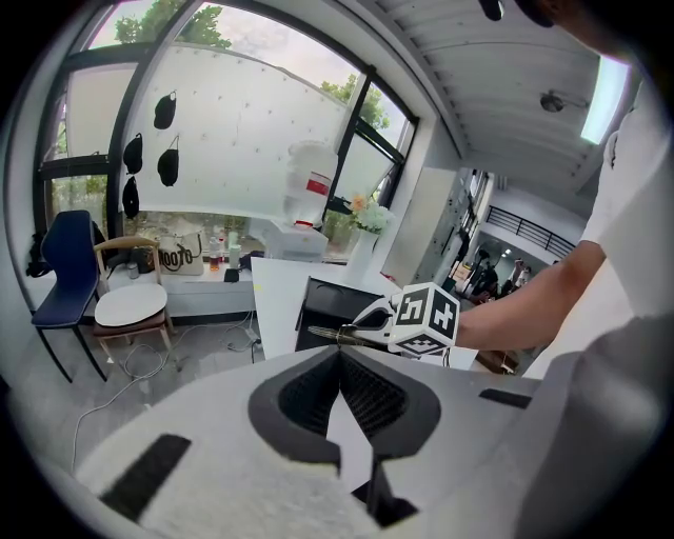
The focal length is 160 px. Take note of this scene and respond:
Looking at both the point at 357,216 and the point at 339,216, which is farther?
the point at 339,216

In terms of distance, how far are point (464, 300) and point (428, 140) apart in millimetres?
2340

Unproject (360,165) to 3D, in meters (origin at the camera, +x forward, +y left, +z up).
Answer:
(1.564, -0.263, 1.133)

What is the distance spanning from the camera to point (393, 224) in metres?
1.92

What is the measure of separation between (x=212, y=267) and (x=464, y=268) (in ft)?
21.92

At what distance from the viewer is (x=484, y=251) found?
2.65 meters

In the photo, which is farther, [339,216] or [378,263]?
[378,263]

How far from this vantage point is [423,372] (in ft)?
0.21

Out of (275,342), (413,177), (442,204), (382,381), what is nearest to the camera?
(382,381)

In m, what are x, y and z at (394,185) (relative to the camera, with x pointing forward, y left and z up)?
(1.854, -0.743, 1.070)

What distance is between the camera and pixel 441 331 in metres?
0.17

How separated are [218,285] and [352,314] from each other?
102.3 centimetres

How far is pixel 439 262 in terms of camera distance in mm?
2061

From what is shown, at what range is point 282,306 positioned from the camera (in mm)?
408

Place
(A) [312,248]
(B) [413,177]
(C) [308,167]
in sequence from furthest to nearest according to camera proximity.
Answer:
(B) [413,177] → (A) [312,248] → (C) [308,167]

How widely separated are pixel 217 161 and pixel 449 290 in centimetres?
386.4

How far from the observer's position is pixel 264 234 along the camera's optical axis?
1405mm

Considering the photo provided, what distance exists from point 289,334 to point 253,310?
3.439 feet

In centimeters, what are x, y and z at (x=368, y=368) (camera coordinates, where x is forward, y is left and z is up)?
(7.3, -1.6, -5.2)

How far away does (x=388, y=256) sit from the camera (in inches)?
77.67

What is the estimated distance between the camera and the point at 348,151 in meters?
1.39

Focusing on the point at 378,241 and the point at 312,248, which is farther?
the point at 378,241

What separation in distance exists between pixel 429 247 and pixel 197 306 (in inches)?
86.37
